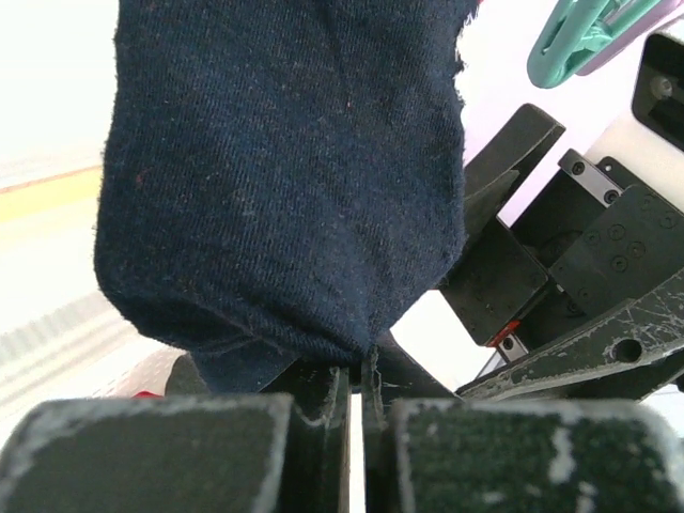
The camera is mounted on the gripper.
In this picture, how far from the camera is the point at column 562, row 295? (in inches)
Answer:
7.7 in
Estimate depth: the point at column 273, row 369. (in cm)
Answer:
11.9 cm
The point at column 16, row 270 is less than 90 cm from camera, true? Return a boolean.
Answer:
True
